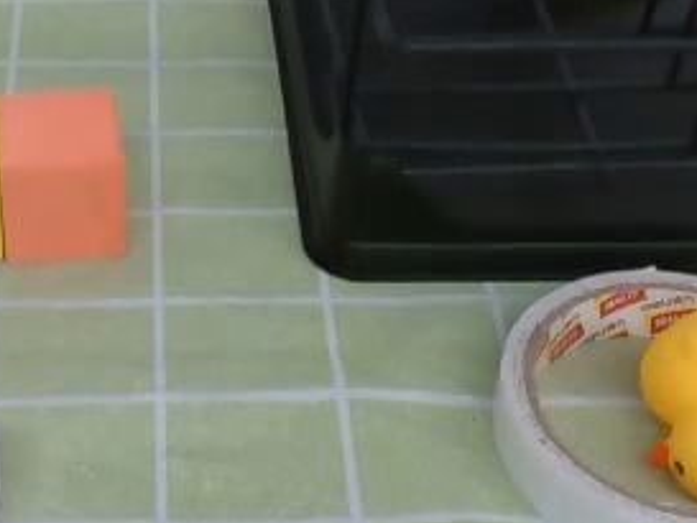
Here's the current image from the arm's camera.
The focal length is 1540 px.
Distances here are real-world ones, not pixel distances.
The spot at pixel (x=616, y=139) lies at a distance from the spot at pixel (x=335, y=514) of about 0.165 metres.
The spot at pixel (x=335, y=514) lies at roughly 0.399 metres from the camera.
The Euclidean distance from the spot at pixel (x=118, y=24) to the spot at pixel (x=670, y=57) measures 0.199 metres.
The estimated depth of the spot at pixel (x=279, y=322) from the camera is 0.453 metres.
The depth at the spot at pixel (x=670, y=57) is 0.542 metres.
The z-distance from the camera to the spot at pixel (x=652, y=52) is 0.542 metres.
